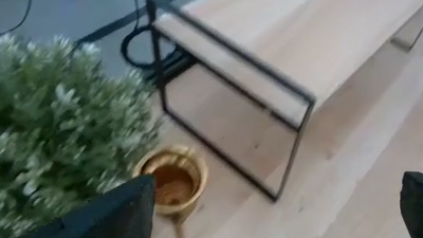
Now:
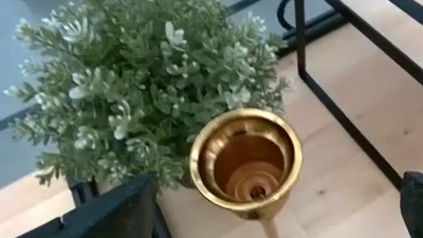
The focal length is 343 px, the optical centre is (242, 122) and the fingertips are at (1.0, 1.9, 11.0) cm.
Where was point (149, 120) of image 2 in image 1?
[49, 172]
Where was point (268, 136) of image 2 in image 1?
[179, 164]
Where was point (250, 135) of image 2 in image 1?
[166, 165]
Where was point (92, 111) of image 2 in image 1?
out of view
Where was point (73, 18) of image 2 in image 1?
out of view
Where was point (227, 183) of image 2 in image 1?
[155, 198]
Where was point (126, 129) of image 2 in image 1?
[36, 183]
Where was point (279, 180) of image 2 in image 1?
[189, 191]
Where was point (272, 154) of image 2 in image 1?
[182, 176]
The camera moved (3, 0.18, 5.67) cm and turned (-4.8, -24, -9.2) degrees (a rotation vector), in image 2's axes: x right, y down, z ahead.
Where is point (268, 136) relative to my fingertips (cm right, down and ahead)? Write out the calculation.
Same point in image 1: (179, 164)
Lens distortion: small
With the camera's turn undone = (179, 164) rotated by (4.8, 24, 9.2) degrees = (321, 136)
Disparity in x = 321 - 268 = 53 px
Pixels from centre = 321 - 242 = 79 px
Depth = (focal length * move right - pixels from centre * move ahead) / disparity = (343 * 3 - 79 * 5.67) / 53 = (1029 - 447.93) / 53 = 581.07 / 53 = 11.0 cm
Right of the camera = (x - centre x) * depth / focal length = (268 - 242) * 11.0 / 343 = 0.8 cm
Down from the camera = (y - centre y) * depth / focal length = (136 - 122) * 11.0 / 343 = 0.4 cm
From the fingertips = (right, down, depth) - fingertips = (0.8, 0.4, 11.0) - (1.0, 1.9, 11.0) = (-0.2, -1.5, 0.0) cm
Is that point where the fingertips would close? maybe
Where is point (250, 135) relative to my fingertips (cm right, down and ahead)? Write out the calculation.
Same point in image 1: (166, 165)
Lens distortion: small
With the camera's turn undone = (166, 165) rotated by (4.8, 24, 9.2) degrees = (308, 135)
Disparity in x = 308 - 250 = 58 px
Pixels from centre = 308 - 242 = 66 px
Depth = (focal length * move right - pixels from centre * move ahead) / disparity = (343 * 3 - 66 * 5.67) / 58 = (1029 - 374.22) / 58 = 654.78 / 58 = 11.3 cm
Right of the camera = (x - centre x) * depth / focal length = (250 - 242) * 11.3 / 343 = 0.3 cm
Down from the camera = (y - centre y) * depth / focal length = (135 - 122) * 11.3 / 343 = 0.4 cm
From the fingertips = (right, down, depth) - fingertips = (0.3, 0.4, 11.3) - (1.0, 1.9, 11.0) = (-0.7, -1.5, 0.3) cm
Is that point where the fingertips would close? maybe
